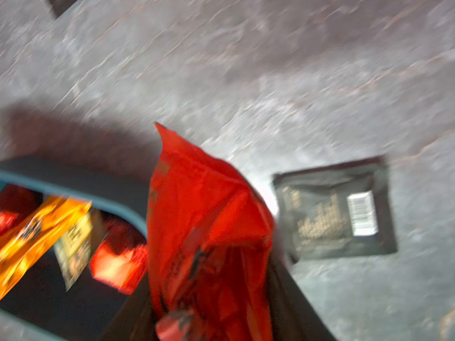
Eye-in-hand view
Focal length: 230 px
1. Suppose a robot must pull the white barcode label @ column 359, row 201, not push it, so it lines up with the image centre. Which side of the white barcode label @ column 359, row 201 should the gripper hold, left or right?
Left
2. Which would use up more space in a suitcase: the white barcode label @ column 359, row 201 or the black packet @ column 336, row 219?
The black packet
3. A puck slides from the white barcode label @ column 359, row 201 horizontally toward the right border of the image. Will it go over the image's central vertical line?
No
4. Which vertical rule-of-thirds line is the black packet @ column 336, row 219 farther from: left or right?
Left
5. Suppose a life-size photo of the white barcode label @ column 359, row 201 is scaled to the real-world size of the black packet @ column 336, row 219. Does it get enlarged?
Yes
